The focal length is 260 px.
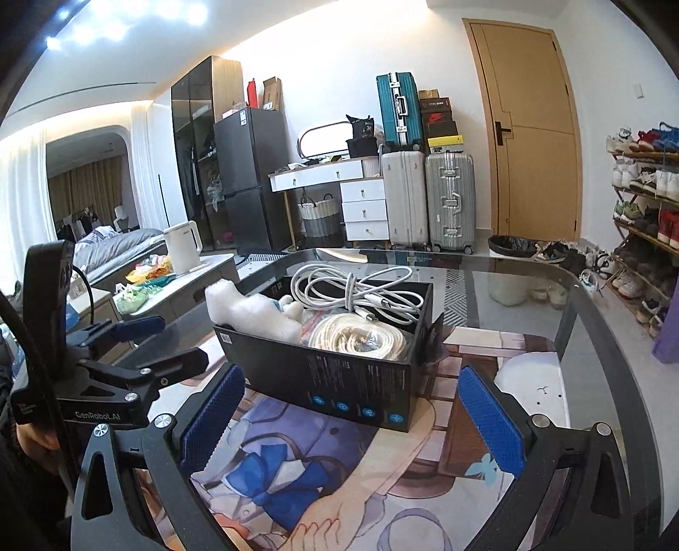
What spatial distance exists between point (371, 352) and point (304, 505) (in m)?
0.128

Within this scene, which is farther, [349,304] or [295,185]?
[295,185]

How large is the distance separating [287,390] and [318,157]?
7.736ft

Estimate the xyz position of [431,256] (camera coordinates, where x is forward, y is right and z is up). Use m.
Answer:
(0.538, 0.170, 0.078)

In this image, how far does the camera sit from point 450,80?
152.3cm

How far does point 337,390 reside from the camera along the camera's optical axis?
18.0 cm

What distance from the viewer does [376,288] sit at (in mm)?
238

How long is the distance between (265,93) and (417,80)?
1531 mm

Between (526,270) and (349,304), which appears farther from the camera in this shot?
(526,270)

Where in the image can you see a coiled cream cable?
[361,339]

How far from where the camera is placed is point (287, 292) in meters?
0.307

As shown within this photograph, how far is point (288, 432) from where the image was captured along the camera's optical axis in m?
0.187

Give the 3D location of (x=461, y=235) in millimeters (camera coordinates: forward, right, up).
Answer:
(1702, 770, 406)

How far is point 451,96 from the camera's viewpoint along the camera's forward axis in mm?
1598

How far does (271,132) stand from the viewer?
2039 millimetres

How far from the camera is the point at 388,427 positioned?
181 mm

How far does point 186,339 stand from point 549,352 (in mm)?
485

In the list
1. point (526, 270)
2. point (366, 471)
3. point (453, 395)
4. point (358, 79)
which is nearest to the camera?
point (366, 471)
